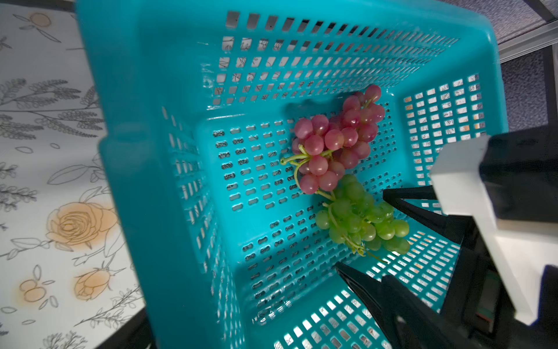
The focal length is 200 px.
Question: Camera-wise, pixel (482, 330) or pixel (459, 124), which is closer? Tell me briefly.
Answer: Checking pixel (482, 330) against pixel (459, 124), the one with less depth is pixel (482, 330).

Question: Camera-wise, pixel (219, 90) or pixel (416, 260), which is closer? Tell me briefly.
Answer: Checking pixel (219, 90) against pixel (416, 260), the one with less depth is pixel (219, 90).

Question: Camera-wise, pixel (434, 42) or pixel (369, 32), which is closer? Tell me briefly.
Answer: Checking pixel (434, 42) against pixel (369, 32), the one with less depth is pixel (369, 32).

Question: How far is pixel (310, 160) from me, looking through this camera? Tell me briefly.
Answer: The camera sees pixel (310, 160) at a depth of 19.2 centimetres.

Question: Calculate the distance from pixel (434, 42) to pixel (219, 90). Tell me briefly.
Answer: Pixel (219, 90) lies at a distance from pixel (434, 42) of about 20.9 centimetres.

